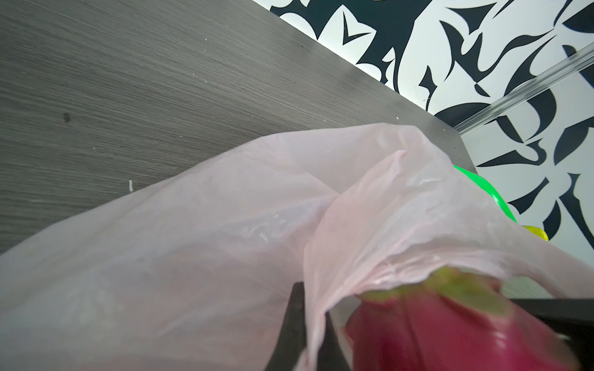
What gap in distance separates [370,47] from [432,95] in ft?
0.964

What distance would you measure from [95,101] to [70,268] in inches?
5.28

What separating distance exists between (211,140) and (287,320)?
0.205 m

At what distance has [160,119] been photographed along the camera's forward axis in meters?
0.210

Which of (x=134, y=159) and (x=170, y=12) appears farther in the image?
(x=170, y=12)

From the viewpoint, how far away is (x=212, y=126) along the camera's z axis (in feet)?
0.782

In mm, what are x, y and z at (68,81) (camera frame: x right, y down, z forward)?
(-207, -78, 181)

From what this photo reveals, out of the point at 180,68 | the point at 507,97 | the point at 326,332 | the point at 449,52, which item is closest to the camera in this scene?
the point at 326,332

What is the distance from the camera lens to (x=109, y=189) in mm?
166

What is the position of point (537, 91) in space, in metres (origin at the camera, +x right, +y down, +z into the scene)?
(0.721, -0.249, 0.641)

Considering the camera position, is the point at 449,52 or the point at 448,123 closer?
the point at 449,52

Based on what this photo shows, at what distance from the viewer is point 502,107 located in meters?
0.701

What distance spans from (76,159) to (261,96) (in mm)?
204

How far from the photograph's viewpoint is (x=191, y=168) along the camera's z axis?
0.673 ft

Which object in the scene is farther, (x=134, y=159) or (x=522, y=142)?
(x=522, y=142)

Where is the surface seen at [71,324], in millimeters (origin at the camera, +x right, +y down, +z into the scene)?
(-143, 84, 127)

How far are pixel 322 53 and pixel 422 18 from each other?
0.249 m

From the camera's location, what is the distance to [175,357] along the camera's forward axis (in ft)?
0.474

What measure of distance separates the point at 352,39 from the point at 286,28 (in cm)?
17.6

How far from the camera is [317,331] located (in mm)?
67

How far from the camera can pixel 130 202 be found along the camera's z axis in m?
0.167

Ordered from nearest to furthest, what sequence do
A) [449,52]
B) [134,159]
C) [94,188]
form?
[94,188], [134,159], [449,52]

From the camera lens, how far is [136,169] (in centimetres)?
18.1
